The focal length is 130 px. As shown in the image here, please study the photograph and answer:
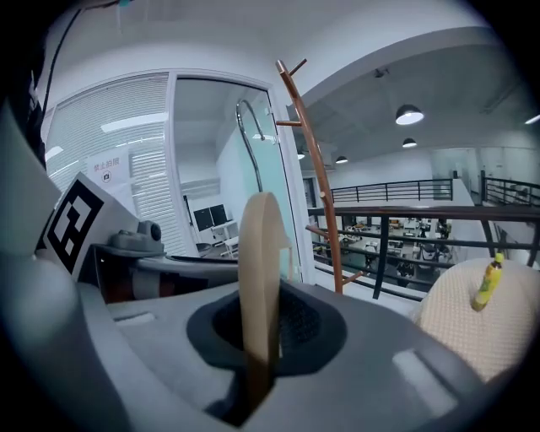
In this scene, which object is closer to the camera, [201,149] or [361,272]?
[361,272]

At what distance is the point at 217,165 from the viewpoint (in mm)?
3610

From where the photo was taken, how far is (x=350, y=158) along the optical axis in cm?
508.8

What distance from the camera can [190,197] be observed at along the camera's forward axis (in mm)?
3543

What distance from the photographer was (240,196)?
236.1cm

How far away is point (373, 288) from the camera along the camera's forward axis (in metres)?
0.963

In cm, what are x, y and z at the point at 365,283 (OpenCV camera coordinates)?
(99.8, 72.4, 105.2)

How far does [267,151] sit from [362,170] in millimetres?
6071

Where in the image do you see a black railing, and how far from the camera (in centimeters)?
(383, 245), 83.1 centimeters

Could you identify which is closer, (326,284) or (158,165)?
(158,165)

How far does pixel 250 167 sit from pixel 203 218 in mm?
1863

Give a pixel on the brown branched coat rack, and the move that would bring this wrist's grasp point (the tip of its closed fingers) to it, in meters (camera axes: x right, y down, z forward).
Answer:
(324,185), offset (0.182, -0.146, 0.283)

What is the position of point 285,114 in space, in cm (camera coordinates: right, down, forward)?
(16.5, -108.2, 117.1)

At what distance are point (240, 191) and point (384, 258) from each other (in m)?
2.263

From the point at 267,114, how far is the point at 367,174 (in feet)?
20.140

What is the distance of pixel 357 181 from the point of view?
18.303ft

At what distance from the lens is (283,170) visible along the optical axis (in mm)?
1224

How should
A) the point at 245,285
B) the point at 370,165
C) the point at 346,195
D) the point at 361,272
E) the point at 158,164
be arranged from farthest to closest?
the point at 346,195, the point at 370,165, the point at 158,164, the point at 361,272, the point at 245,285

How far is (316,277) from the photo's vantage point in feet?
5.043

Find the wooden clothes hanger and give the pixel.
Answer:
[259,278]
